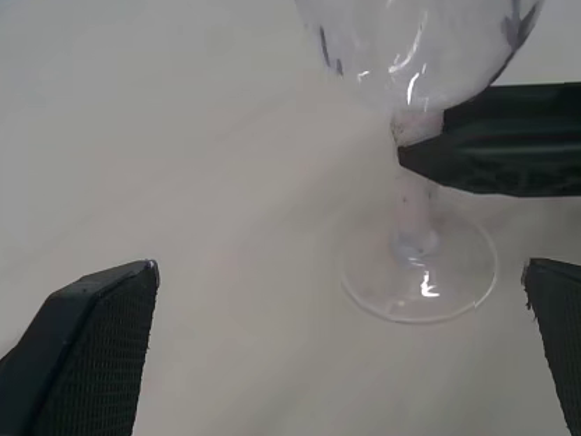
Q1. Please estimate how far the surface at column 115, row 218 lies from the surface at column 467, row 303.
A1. around 17.6 cm

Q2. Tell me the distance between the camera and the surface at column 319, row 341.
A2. around 21.3 cm

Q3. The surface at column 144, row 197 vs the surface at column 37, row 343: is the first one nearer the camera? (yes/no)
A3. no

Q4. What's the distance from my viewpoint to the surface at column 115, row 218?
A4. around 28.2 cm

